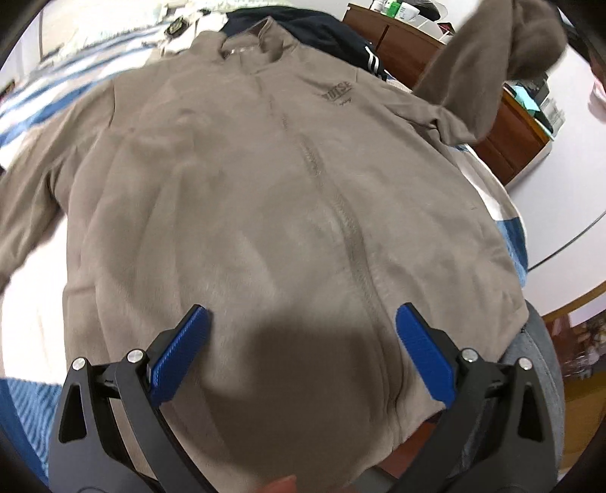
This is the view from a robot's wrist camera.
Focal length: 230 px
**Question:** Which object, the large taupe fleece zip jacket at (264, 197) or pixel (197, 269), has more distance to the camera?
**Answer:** the large taupe fleece zip jacket at (264, 197)

